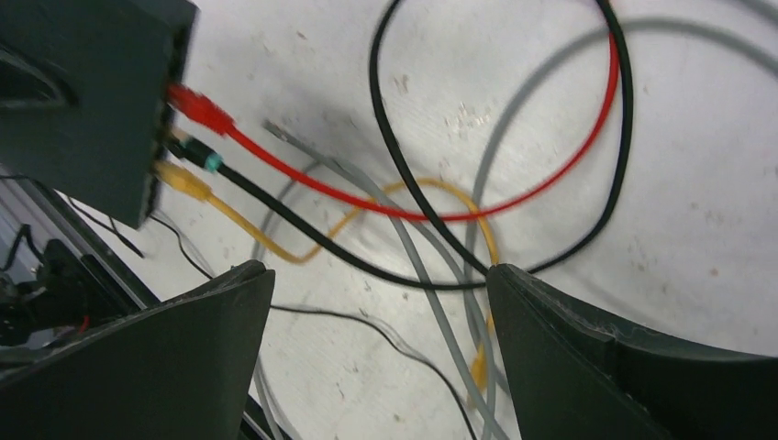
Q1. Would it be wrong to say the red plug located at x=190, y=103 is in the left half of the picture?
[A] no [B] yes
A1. [A] no

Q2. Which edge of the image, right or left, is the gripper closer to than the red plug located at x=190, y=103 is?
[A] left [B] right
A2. [B] right

